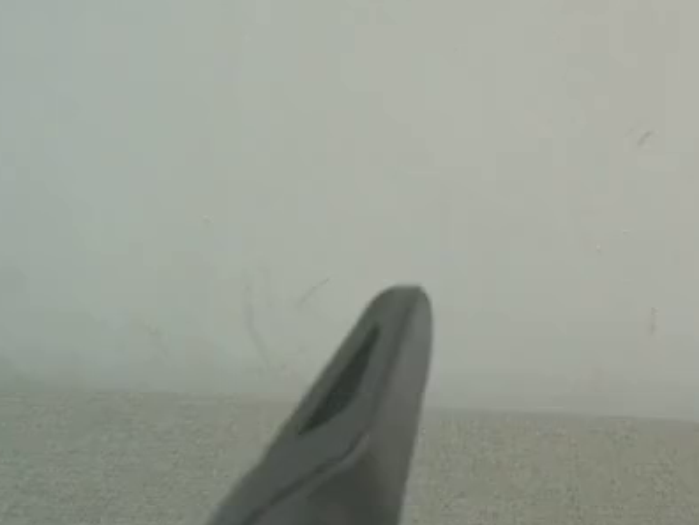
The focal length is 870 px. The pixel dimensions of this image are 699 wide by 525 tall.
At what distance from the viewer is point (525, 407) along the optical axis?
0.604 metres

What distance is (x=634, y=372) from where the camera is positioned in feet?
1.903

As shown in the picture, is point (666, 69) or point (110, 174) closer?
point (666, 69)

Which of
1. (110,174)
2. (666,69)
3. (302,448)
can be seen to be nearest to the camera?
(302,448)

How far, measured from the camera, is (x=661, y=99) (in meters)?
0.489

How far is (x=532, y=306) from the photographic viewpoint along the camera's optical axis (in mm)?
570

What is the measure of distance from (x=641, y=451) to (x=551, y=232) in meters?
0.176

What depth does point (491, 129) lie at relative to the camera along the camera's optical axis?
51.7 centimetres

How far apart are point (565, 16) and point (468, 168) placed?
111 millimetres

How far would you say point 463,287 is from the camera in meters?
0.572

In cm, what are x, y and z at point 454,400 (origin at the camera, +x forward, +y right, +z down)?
(60.8, 7.0, 9.4)

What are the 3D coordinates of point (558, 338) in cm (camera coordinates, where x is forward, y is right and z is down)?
(57.8, 13.6, 5.3)

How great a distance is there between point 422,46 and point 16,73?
22.6 centimetres

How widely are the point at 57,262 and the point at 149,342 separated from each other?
7.4 centimetres

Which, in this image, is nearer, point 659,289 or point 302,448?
point 302,448

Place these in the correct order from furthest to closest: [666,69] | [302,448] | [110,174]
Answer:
1. [110,174]
2. [666,69]
3. [302,448]

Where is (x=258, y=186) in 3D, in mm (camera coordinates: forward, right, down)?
(564, -52, -46)

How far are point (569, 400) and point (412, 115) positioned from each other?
22.6 cm

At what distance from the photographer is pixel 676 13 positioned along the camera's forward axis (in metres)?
0.464

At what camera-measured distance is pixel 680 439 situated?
413mm

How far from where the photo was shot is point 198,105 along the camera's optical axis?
1.789ft

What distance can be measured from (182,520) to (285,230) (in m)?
0.238

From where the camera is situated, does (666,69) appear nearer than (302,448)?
No
